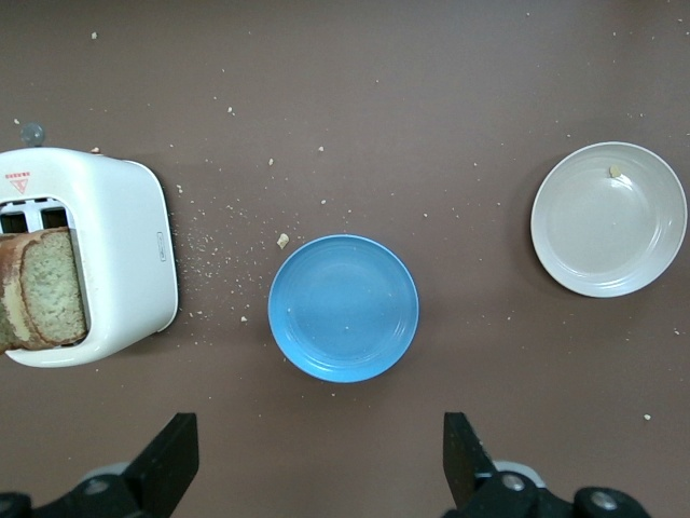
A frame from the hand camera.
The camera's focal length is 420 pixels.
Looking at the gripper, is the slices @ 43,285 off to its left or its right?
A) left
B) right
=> A
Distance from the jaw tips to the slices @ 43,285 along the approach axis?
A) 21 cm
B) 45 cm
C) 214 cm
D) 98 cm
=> A
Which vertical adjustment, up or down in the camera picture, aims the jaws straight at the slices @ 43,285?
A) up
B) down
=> A
